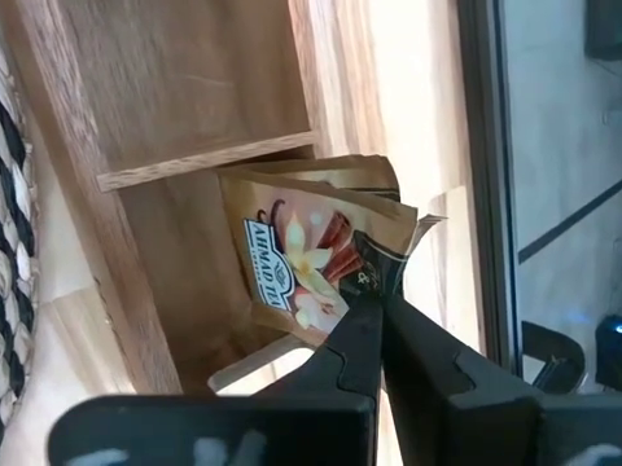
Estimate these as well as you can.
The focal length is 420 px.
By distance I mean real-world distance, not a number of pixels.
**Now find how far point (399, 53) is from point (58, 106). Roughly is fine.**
Estimated: 0.17 metres.

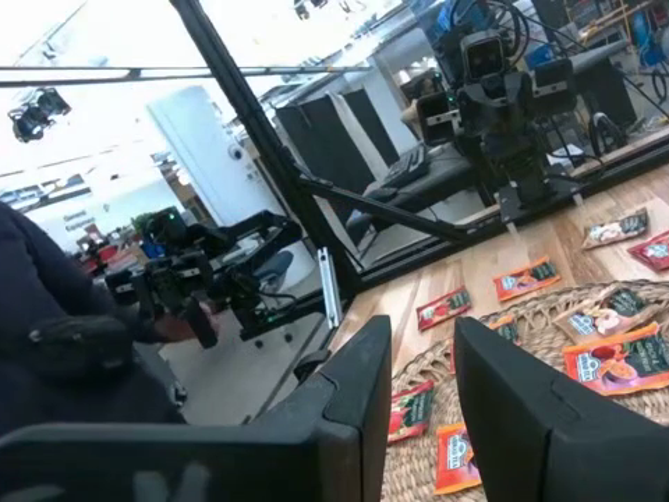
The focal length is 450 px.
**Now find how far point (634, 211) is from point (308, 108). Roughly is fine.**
Estimated: 4.23 metres.

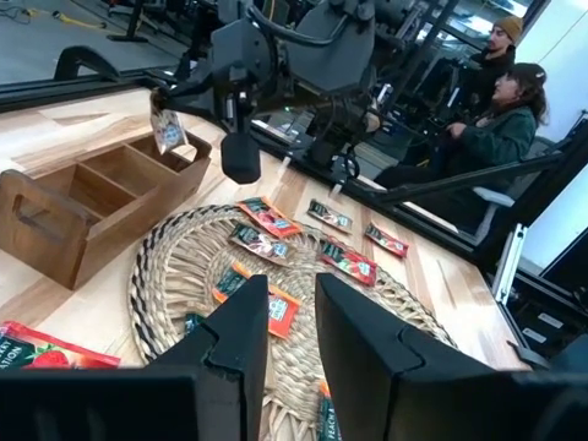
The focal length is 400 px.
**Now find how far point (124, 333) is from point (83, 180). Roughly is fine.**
Estimated: 0.15 metres.

